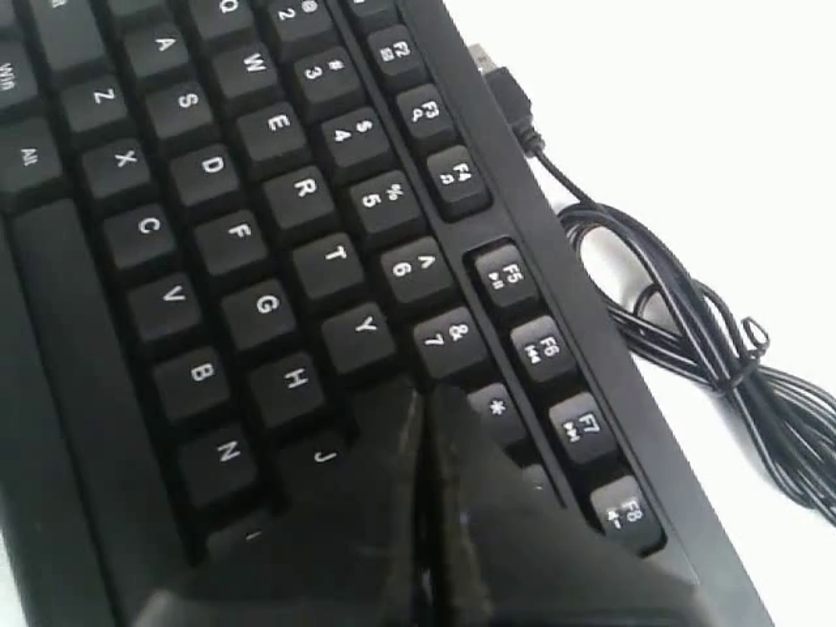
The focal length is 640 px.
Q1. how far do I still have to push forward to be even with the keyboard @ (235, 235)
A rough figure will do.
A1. 2in

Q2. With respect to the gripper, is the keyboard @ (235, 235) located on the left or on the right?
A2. Left

